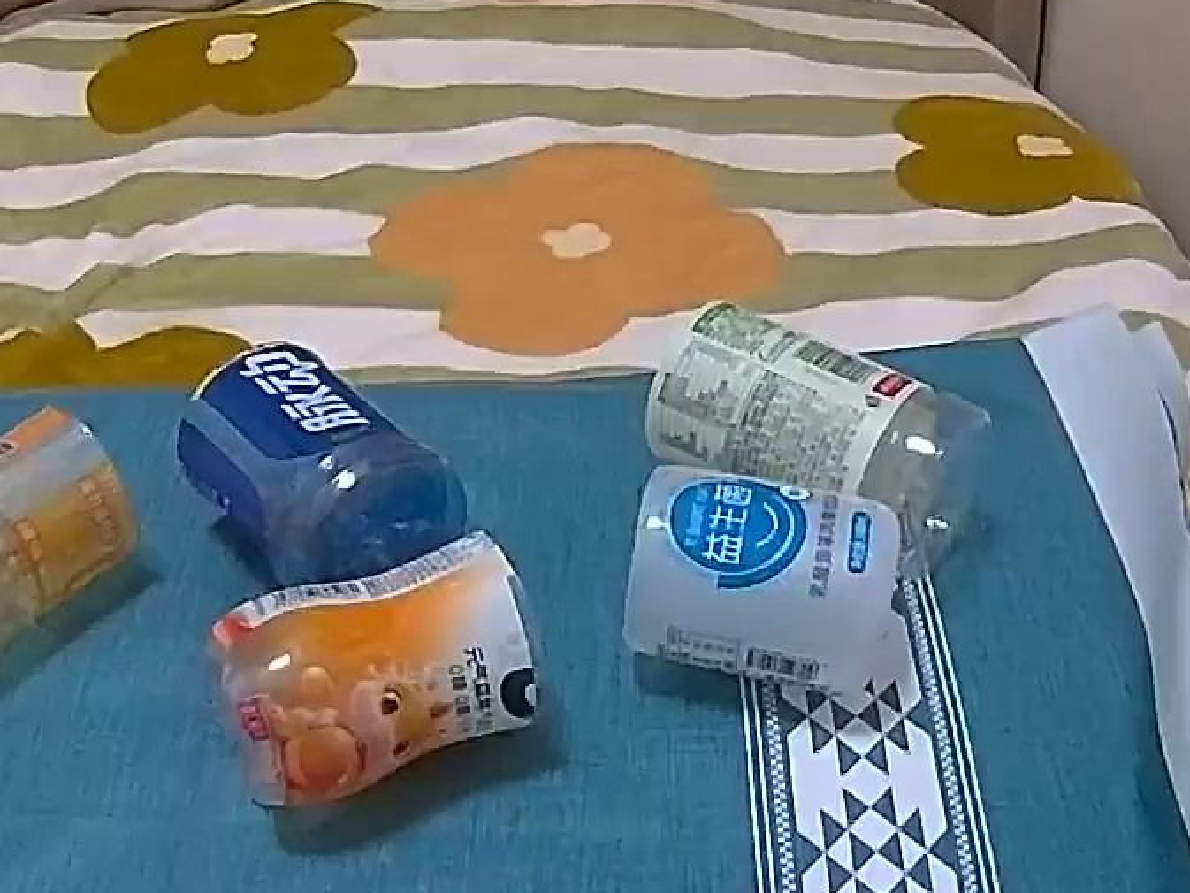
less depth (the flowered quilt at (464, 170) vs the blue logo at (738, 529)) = blue logo
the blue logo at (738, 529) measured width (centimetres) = 4
